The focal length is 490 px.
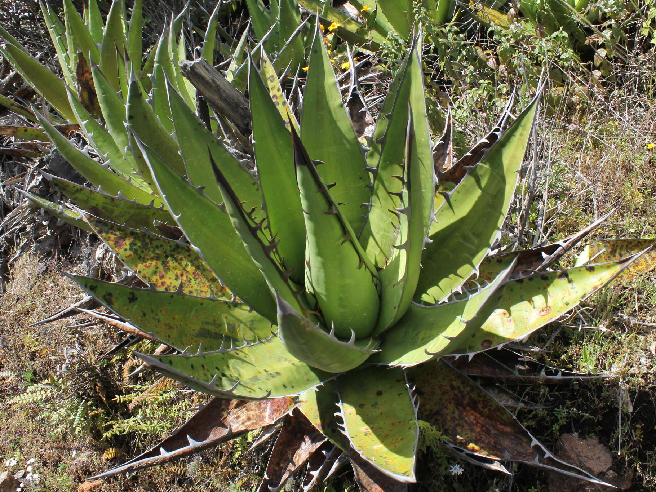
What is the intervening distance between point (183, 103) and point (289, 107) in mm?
325

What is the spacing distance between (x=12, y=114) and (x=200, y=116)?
233 centimetres

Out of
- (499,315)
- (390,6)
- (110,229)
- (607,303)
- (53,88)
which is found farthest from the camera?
(390,6)

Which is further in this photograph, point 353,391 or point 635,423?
point 635,423

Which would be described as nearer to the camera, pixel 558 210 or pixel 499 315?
pixel 499 315

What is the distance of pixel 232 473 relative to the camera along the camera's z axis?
2.00 metres

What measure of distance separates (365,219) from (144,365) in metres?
1.37

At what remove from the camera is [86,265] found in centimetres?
285

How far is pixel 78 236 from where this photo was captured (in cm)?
303

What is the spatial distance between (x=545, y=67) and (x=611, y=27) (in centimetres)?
54

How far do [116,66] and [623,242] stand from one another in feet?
8.04

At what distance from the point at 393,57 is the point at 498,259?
6.02 feet

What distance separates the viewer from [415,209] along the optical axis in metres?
1.17

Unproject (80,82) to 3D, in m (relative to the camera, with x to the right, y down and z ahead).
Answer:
(-1.24, -0.82, 2.45)

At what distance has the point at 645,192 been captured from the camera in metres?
2.24

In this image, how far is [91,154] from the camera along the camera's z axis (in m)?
2.76

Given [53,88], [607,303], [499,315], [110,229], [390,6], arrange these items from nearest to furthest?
1. [499,315]
2. [110,229]
3. [607,303]
4. [53,88]
5. [390,6]

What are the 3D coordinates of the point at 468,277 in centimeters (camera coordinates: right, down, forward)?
(40, 9, 139)

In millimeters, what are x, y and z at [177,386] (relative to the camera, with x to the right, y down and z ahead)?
(-684, 638, 2217)

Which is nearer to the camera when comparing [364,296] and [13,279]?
[364,296]

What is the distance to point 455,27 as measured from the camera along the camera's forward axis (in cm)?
290

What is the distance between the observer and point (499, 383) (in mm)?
1719

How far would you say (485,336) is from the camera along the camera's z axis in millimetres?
1314
